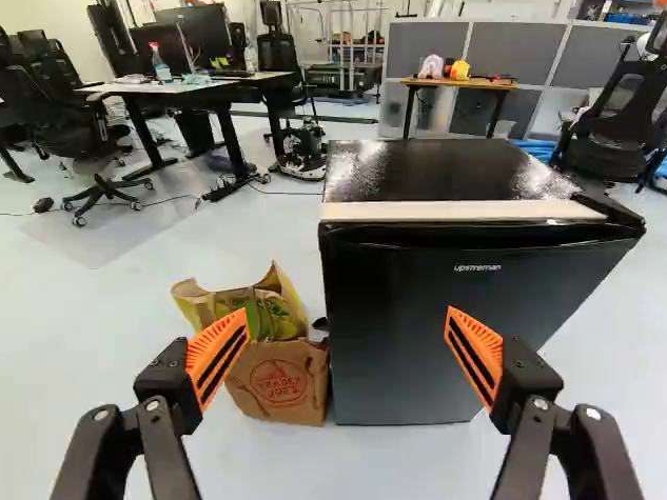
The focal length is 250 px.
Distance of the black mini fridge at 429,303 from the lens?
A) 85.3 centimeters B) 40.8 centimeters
B
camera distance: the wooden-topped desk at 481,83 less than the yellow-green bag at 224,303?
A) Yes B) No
B
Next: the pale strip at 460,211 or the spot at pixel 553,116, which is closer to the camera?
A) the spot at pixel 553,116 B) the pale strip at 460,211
B
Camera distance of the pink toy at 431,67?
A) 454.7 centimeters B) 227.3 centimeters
B
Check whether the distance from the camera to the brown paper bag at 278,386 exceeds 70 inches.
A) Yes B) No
B
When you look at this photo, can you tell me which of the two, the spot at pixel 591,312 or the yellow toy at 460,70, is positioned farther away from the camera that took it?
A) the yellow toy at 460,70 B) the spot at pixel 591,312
A
